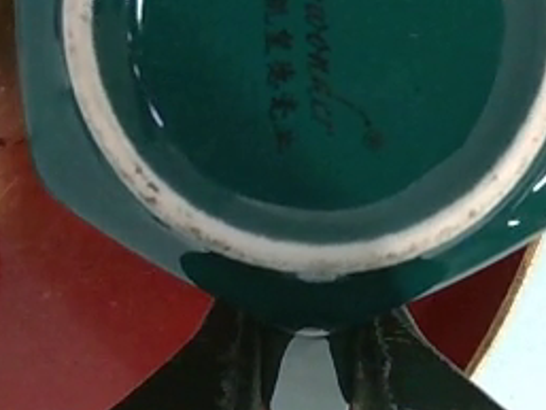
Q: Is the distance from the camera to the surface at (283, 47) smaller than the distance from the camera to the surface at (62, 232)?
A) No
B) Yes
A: B
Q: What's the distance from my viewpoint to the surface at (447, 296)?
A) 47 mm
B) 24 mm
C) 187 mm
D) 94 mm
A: C
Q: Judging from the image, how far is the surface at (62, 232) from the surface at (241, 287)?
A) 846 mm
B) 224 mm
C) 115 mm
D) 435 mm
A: C
